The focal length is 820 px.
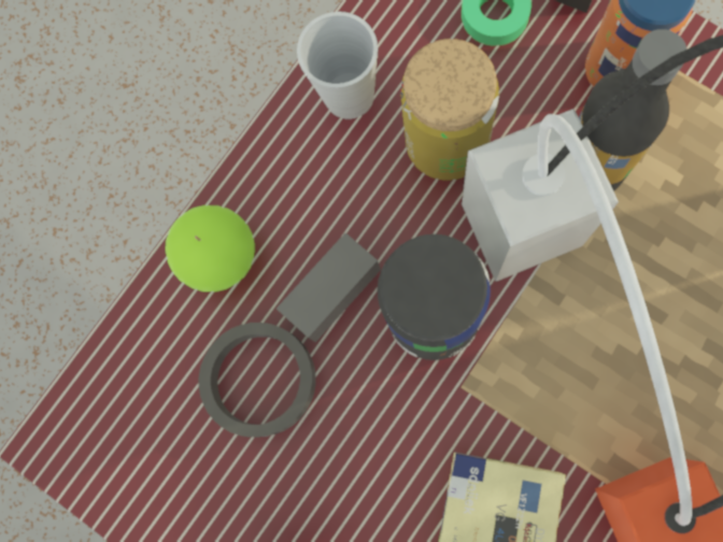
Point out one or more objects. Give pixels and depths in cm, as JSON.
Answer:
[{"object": "bottle", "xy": [638, 113], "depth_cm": 55.8}, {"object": "block", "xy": [329, 287], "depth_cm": 68.7}, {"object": "jar", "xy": [434, 296], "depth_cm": 56.6}]

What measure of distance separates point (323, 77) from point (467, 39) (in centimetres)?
14.1

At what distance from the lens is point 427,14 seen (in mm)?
770

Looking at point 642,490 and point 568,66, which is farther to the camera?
point 568,66

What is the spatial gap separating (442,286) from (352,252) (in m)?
0.141

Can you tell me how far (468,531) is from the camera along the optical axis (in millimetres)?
648

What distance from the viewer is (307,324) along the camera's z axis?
2.240 feet

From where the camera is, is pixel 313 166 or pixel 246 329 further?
pixel 313 166

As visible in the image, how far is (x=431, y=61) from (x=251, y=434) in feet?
1.100

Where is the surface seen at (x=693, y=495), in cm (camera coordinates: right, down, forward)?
(24.0, 16.2, 58.3)

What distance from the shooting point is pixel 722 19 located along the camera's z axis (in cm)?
139.2

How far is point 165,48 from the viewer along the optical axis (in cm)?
147.2

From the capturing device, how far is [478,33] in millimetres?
747

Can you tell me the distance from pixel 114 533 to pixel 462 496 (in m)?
0.297

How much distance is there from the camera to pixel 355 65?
0.745 m

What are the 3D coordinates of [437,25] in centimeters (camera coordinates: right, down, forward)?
(7.1, -23.0, 76.8)

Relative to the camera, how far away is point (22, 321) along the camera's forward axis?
140.4 cm

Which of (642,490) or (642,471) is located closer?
(642,490)
